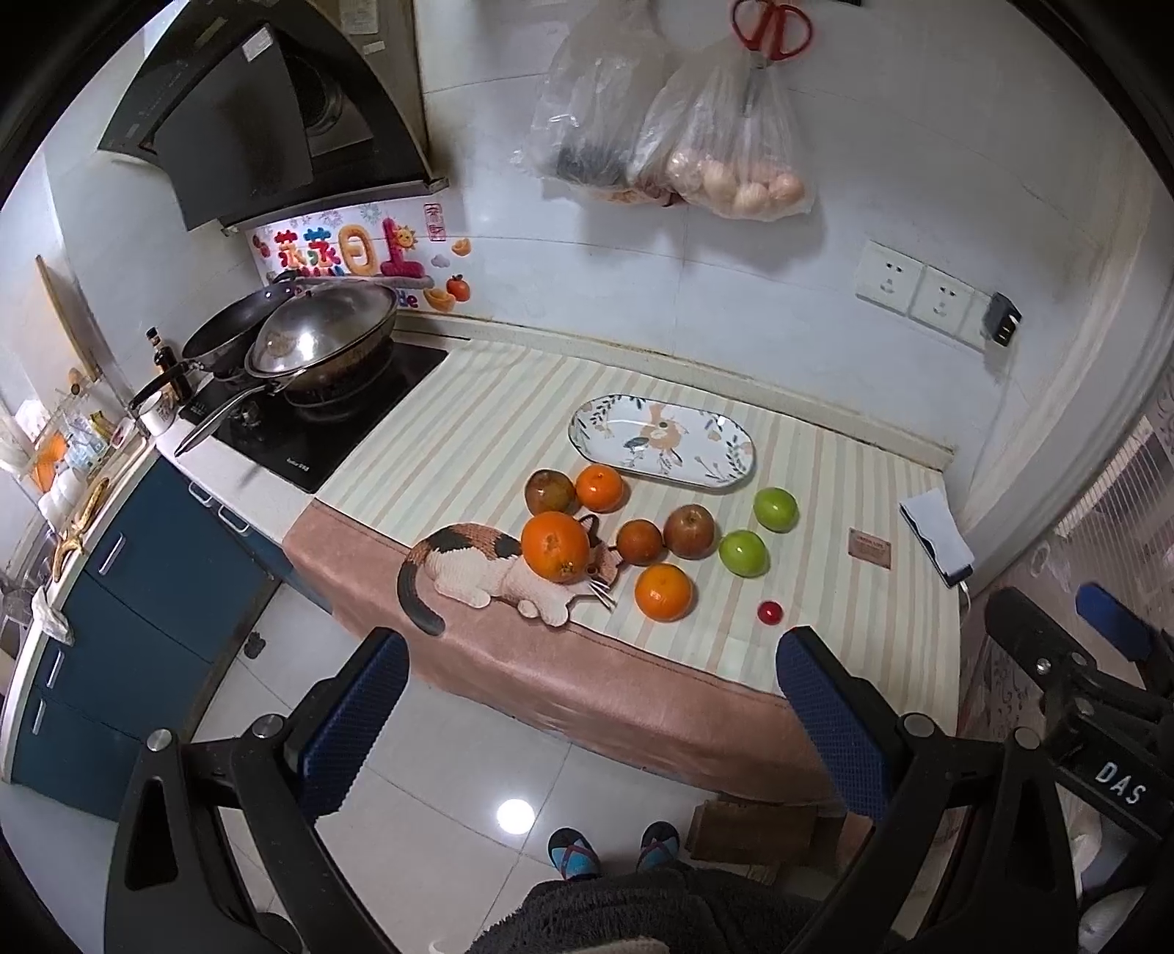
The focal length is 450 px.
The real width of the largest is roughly 3.4 in.
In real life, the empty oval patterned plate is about 11.2 in long.
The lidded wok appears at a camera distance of 24.9 in.
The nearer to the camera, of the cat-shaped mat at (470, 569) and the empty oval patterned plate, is the cat-shaped mat.
